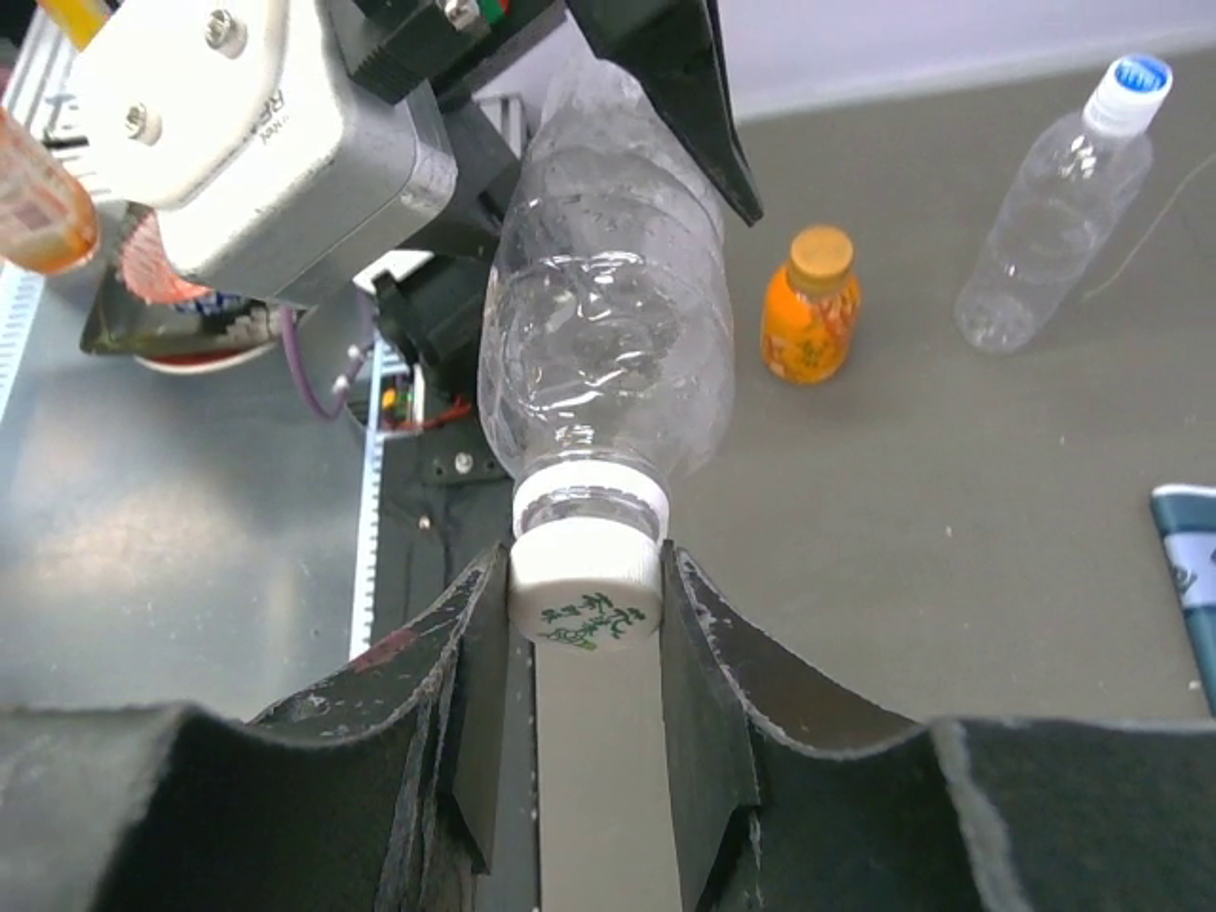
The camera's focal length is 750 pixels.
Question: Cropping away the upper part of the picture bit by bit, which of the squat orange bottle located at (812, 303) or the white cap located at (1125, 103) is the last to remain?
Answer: the squat orange bottle

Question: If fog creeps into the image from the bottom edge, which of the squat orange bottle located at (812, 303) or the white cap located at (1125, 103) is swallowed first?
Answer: the squat orange bottle

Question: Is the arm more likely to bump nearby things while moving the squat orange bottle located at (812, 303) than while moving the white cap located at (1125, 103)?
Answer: yes

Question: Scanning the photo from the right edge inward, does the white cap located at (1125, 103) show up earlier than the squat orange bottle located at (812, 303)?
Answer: yes

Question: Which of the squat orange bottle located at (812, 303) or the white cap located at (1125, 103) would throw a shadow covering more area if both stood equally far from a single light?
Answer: the squat orange bottle

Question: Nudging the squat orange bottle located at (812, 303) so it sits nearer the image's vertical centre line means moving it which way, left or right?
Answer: left

